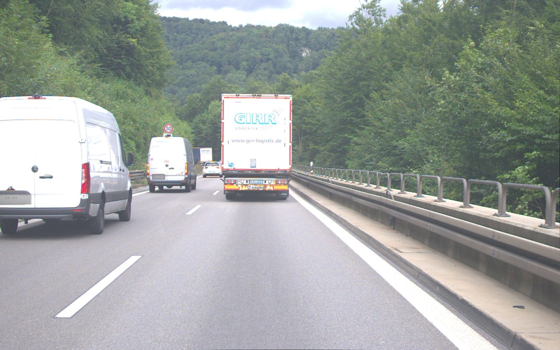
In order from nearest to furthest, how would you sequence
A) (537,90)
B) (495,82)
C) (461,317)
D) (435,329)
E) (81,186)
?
(435,329) → (461,317) → (81,186) → (537,90) → (495,82)

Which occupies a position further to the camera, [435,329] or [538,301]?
[538,301]

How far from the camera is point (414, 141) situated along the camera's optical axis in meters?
52.4

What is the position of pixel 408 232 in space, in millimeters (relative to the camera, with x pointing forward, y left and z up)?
(18907, -2469, -1155)

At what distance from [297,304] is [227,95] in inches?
992

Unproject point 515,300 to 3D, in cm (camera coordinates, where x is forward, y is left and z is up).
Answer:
(1010, -240, -130)

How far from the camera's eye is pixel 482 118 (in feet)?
104

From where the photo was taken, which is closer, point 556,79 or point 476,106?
point 556,79

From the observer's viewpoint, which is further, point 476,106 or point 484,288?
point 476,106

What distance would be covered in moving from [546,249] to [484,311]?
2.70 feet

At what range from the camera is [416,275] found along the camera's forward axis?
13323mm

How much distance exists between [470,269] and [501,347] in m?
4.79

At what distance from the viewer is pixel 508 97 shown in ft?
94.6

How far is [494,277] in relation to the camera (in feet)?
38.8

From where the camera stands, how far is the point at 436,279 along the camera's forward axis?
11817mm

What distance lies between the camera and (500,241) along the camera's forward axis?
11.1 metres

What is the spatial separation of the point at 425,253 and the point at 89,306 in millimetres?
6334

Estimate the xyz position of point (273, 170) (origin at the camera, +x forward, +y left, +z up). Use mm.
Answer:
(35454, 170, 31)

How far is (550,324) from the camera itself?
28.7 ft

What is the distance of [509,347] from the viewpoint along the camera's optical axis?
8.17 meters

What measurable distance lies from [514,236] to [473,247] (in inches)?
49.3

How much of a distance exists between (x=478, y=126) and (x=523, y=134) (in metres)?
7.26

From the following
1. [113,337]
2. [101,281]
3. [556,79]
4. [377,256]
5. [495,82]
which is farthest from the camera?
[495,82]
